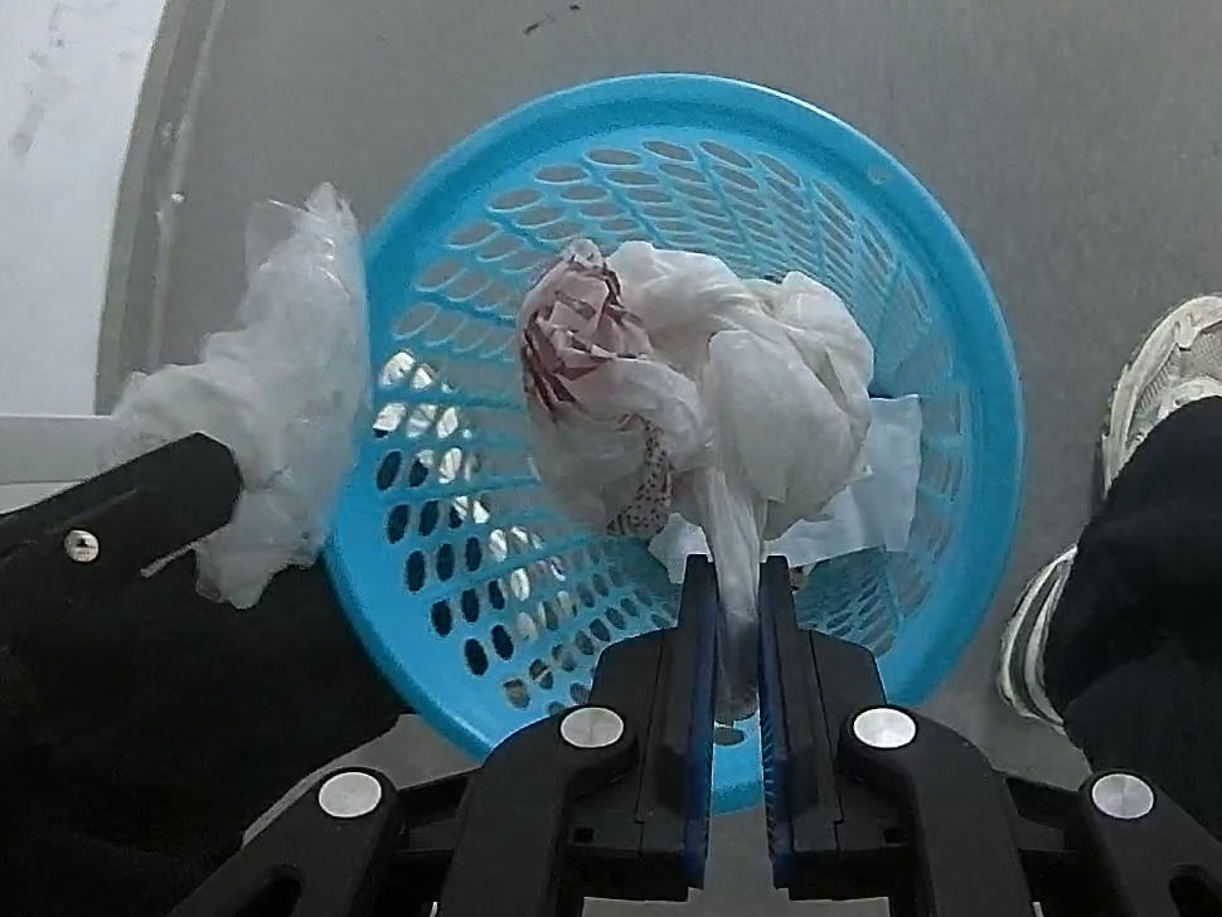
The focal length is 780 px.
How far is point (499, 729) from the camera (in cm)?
26.5
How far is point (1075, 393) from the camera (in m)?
0.444
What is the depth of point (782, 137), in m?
0.248
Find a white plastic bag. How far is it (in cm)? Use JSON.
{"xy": [689, 389], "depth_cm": 11.1}
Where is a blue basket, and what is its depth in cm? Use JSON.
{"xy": [480, 600], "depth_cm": 33.1}
